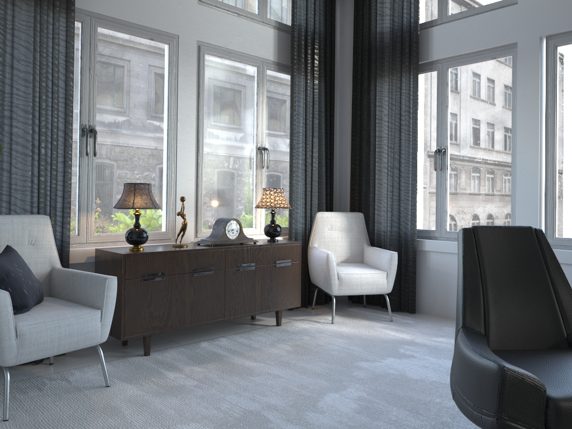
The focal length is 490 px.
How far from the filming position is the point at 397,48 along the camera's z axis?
13.7ft

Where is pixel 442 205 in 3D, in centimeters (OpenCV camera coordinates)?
(127, 9, 401)

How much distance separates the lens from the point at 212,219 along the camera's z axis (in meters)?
3.77

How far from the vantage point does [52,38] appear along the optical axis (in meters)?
2.86

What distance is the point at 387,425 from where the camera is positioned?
2.01m

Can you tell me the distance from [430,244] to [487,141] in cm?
93

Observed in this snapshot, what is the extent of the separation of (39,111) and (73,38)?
50 centimetres

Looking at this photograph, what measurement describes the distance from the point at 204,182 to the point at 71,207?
0.99 meters

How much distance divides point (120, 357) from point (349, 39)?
3.42 metres

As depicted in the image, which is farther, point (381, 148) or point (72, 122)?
point (381, 148)

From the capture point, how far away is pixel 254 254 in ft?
11.1

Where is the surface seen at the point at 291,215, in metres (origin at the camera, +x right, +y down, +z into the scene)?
(0.05, 0.17, 4.11)

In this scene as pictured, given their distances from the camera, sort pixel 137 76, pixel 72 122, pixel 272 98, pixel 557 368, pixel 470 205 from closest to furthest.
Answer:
pixel 557 368 < pixel 72 122 < pixel 137 76 < pixel 470 205 < pixel 272 98

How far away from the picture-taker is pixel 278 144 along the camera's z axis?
4.23 meters

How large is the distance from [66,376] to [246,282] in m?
1.22

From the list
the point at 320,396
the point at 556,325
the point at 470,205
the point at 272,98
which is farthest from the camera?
the point at 272,98

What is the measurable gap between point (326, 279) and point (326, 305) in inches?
28.3

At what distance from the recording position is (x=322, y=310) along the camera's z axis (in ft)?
13.6

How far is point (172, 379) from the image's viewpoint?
8.23 ft

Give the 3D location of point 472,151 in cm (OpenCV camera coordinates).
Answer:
(146, -34, 387)

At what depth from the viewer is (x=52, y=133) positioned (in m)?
2.82

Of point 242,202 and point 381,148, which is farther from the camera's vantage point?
point 381,148

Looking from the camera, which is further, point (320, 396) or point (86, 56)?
point (86, 56)
